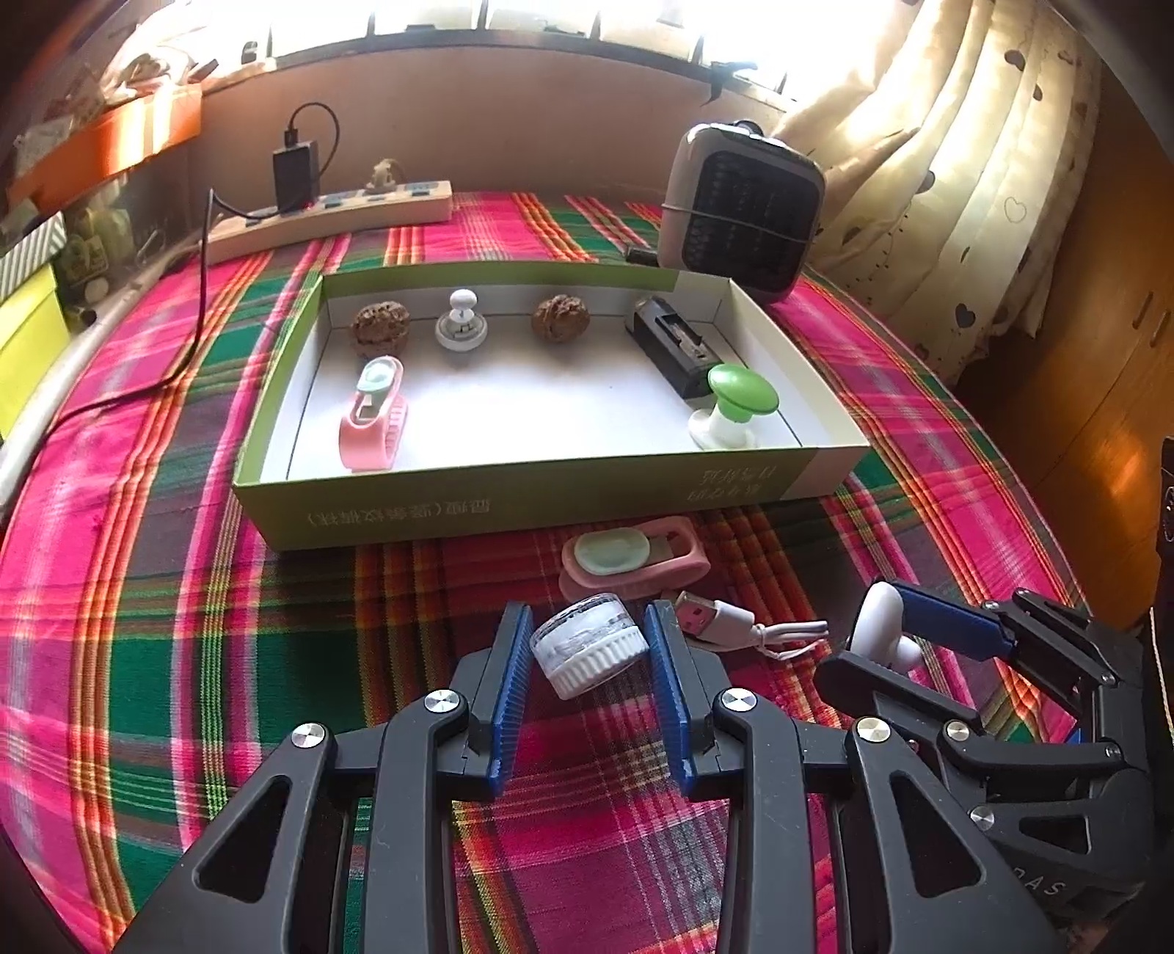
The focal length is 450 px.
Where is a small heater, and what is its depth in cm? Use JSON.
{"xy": [742, 210], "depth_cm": 25.4}
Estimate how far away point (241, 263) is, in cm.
26.8
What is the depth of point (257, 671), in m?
0.10
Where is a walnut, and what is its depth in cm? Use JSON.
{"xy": [380, 329], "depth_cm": 17.8}
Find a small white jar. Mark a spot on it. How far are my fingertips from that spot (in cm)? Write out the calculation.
Where the fingertips would meet: at (586, 617), depth: about 13.1 cm
Small white jar: at (591, 646), depth: about 10.2 cm
Ahead = object depth - fingertip depth = 10.2 - 13.1 = -2.9 cm
Right of the fingertips: about 0.1 cm
Down from the fingertips: about 0.0 cm
Total distance = sqrt(ahead^2 + right^2 + down^2) = sqrt((-2.9)^2 + 0.1^2 + 0.0^2) = 2.9 cm
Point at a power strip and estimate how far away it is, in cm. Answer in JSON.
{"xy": [331, 217], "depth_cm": 29.3}
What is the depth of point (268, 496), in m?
0.11
